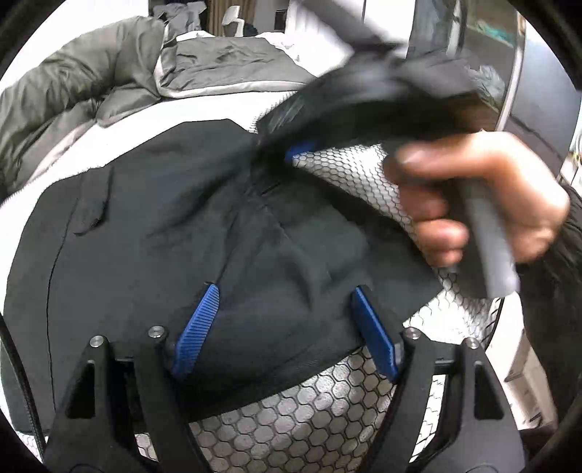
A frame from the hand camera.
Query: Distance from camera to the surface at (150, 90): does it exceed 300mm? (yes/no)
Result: yes
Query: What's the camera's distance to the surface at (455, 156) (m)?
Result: 0.079m
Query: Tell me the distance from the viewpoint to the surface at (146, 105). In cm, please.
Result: 47.0cm
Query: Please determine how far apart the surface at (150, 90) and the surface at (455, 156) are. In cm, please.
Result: 68.8cm
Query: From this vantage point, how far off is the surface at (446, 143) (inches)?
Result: 3.2in
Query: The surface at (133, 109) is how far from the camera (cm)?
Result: 45.2cm
